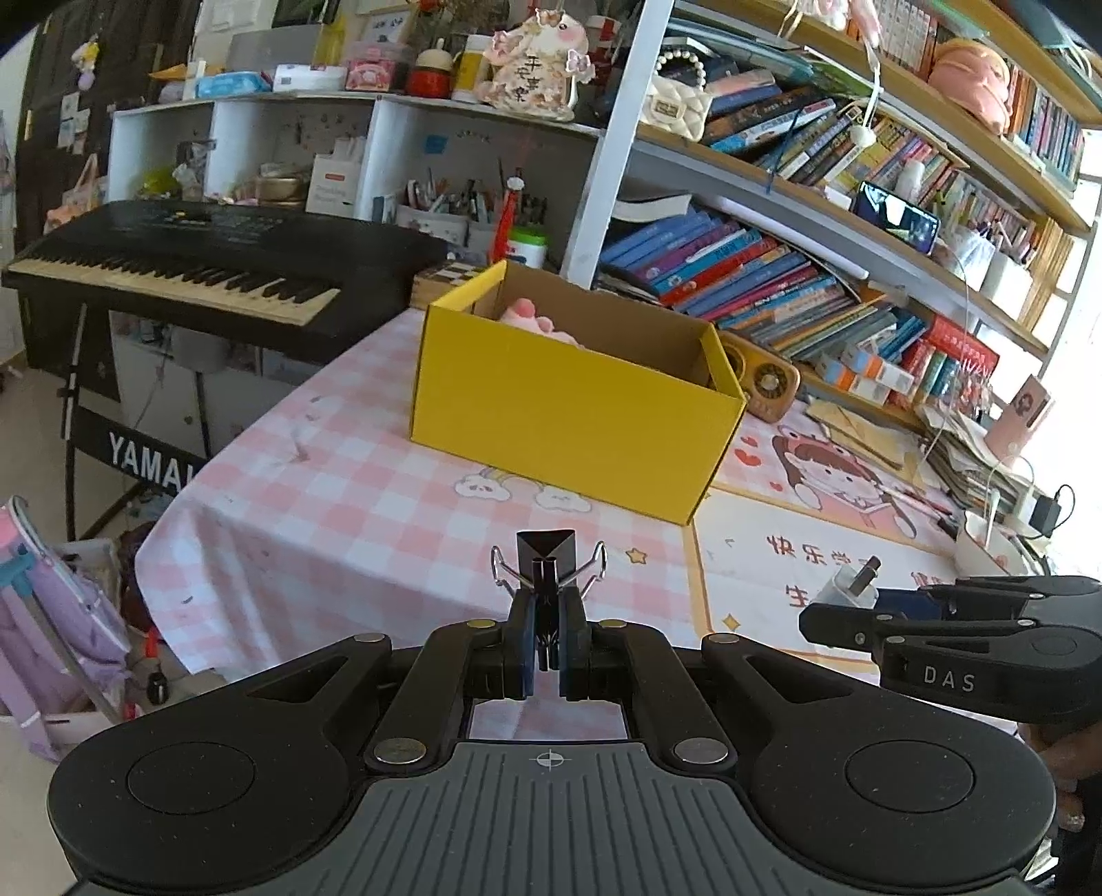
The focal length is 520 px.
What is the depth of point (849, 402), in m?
0.821
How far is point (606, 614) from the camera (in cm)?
32.0
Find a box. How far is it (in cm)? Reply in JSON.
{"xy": [621, 421], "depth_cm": 37.3}
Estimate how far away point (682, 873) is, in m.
0.039
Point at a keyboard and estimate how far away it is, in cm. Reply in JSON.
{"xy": [300, 284], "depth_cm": 60.3}
